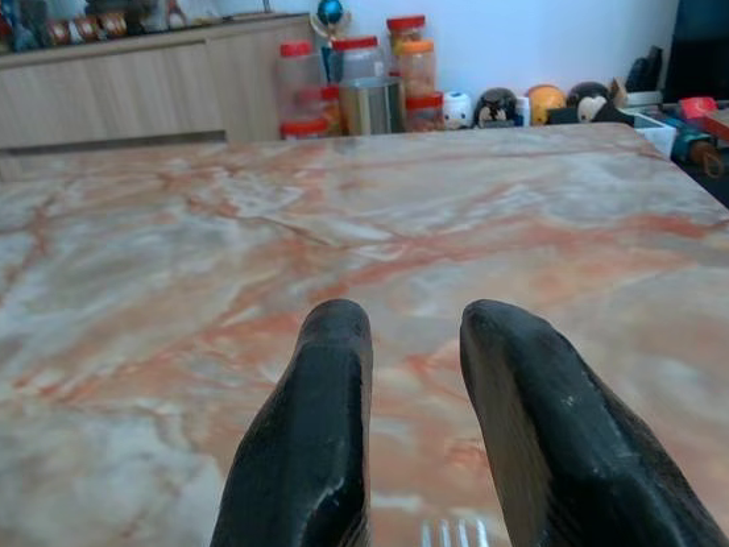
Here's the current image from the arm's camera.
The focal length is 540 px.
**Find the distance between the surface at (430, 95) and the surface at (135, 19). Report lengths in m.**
0.638 m.

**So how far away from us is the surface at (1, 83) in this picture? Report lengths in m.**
0.993 m.

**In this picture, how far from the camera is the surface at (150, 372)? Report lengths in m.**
0.293 m.

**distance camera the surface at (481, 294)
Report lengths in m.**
0.332 m.

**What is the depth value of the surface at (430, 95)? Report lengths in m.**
1.249 m.

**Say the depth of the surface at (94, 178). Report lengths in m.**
0.713 m.

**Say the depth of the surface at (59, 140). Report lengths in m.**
1.027 m.

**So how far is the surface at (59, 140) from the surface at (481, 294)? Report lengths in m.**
0.996 m.

